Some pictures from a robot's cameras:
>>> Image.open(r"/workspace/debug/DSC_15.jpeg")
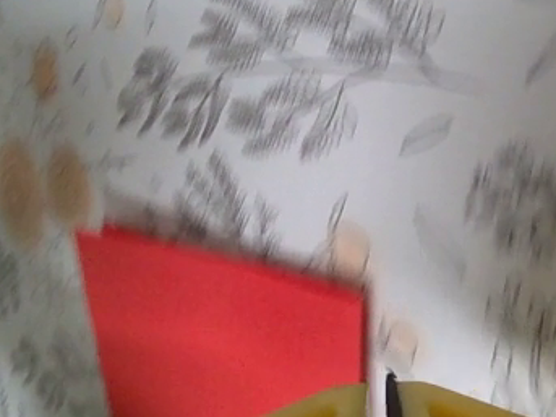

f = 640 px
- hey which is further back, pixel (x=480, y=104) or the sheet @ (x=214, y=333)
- The sheet @ (x=214, y=333).
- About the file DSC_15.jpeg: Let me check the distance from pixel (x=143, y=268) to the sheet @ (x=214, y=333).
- 3 cm.
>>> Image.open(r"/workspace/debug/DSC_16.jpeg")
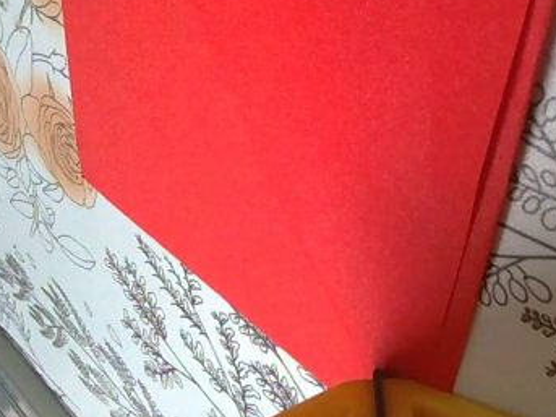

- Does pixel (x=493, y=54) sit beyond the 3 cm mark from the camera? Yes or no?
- Yes.
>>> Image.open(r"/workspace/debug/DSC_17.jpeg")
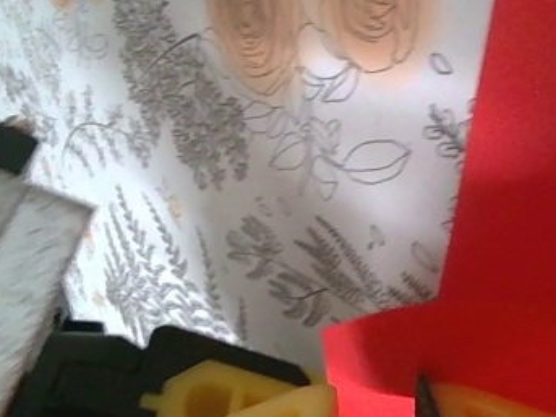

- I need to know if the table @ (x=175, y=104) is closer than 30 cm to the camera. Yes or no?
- Yes.
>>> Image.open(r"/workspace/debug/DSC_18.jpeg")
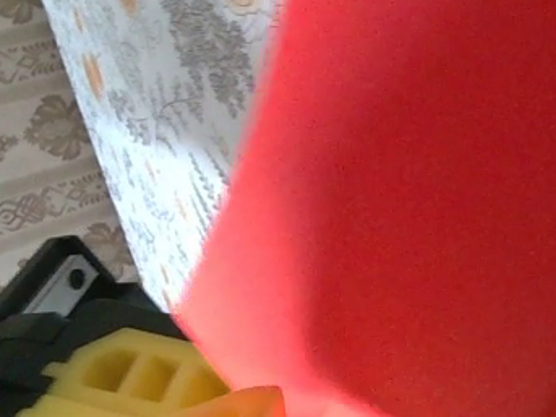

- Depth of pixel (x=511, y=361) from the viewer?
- 7 cm.
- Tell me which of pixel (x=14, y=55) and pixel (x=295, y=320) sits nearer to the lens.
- Pixel (x=295, y=320).
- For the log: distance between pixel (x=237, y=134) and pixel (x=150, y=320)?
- 9 cm.
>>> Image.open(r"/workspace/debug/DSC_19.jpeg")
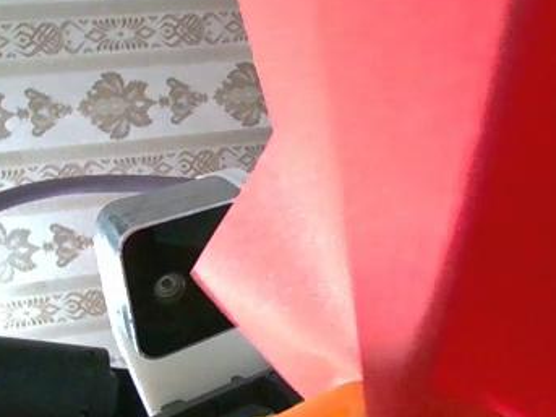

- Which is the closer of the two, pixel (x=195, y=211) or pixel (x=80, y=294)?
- Pixel (x=195, y=211).
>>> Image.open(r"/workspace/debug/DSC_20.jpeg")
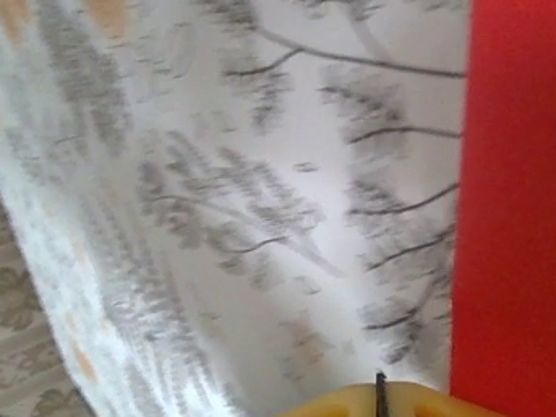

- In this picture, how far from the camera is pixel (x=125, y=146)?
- 20 cm.
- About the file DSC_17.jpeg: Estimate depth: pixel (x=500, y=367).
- 8 cm.
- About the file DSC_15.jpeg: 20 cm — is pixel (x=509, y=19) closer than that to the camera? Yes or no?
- Yes.
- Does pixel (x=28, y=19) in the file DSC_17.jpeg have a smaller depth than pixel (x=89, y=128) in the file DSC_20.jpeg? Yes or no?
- No.
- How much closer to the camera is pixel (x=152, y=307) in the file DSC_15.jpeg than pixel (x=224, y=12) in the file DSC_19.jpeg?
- 47 cm.
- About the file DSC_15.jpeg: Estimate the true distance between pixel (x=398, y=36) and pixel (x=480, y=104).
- 2 cm.
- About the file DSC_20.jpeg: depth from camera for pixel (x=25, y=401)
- 72 cm.
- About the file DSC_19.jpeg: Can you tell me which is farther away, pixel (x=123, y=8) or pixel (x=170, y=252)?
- Pixel (x=123, y=8).
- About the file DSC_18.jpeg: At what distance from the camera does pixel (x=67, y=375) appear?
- 15 cm.
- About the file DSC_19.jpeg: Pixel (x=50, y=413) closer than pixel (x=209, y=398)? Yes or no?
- No.
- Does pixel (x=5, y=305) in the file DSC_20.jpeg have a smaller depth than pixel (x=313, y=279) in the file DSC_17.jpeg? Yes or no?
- No.
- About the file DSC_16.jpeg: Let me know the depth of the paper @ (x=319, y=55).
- 8 cm.
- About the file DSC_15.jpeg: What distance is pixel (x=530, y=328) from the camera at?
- 10 cm.
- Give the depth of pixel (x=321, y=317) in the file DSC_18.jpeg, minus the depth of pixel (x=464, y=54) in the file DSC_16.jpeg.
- 4 cm.
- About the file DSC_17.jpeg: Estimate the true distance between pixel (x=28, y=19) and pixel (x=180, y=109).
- 16 cm.
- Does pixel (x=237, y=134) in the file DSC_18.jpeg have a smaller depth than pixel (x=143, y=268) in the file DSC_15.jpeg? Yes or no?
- No.
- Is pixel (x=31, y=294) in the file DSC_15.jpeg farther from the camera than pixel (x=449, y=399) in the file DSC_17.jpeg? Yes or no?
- Yes.
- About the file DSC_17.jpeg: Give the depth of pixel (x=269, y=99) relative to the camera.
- 15 cm.
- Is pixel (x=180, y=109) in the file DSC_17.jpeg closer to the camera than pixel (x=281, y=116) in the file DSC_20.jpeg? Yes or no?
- No.
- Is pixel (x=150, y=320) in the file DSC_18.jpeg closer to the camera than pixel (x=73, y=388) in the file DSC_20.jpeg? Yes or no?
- Yes.
